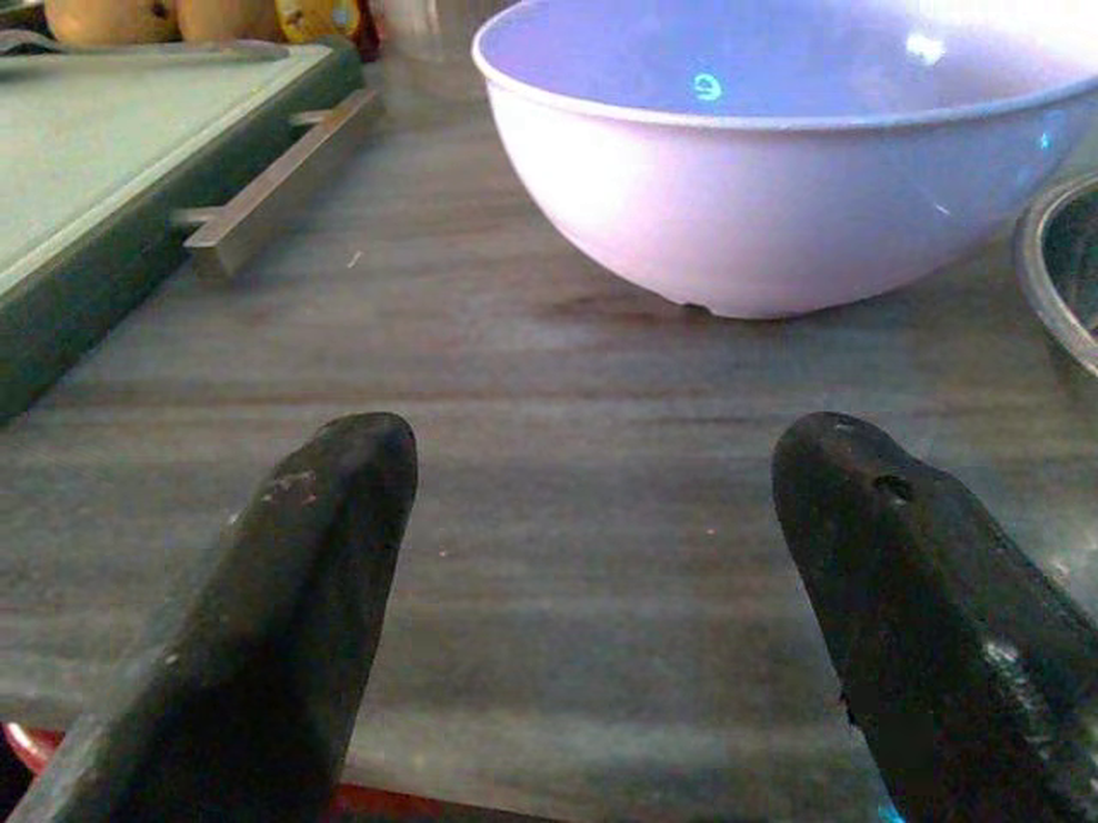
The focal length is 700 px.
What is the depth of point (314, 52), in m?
0.343
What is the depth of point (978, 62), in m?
0.183
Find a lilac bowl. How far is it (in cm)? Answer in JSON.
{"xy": [760, 158], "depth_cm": 11.8}
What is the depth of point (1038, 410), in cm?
14.7
